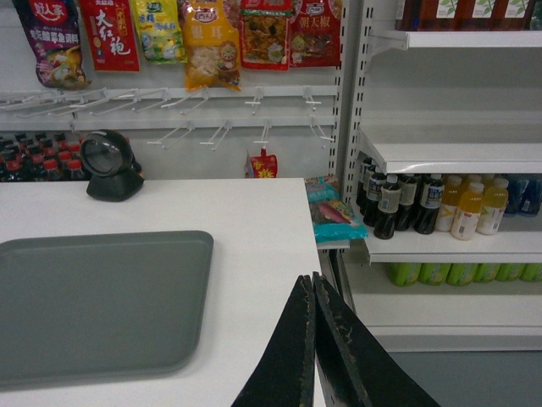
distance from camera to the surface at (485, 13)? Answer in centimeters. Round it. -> 82 cm
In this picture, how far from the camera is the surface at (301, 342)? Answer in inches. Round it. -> 3 in
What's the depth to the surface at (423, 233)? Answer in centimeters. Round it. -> 108 cm
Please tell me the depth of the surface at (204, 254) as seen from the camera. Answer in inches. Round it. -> 21 in
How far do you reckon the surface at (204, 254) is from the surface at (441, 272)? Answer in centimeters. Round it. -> 98 cm
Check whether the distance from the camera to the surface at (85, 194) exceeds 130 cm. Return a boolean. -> false
